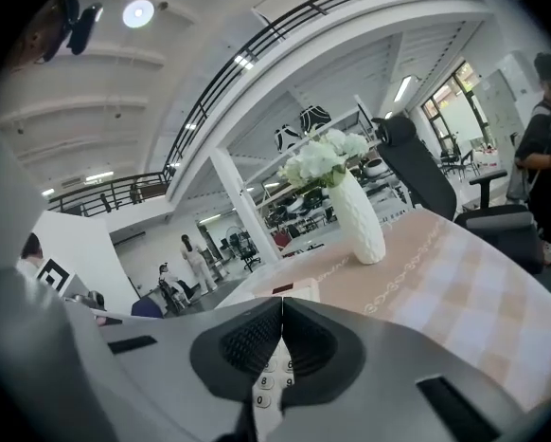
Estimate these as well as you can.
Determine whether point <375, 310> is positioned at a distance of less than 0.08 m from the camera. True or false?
False

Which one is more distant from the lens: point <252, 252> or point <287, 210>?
point <252, 252>

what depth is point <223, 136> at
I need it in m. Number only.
1.99

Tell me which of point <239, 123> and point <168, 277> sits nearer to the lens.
point <239, 123>

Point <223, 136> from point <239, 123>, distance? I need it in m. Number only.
0.31

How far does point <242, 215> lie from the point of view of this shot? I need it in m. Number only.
2.26

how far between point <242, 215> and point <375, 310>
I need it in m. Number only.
2.22

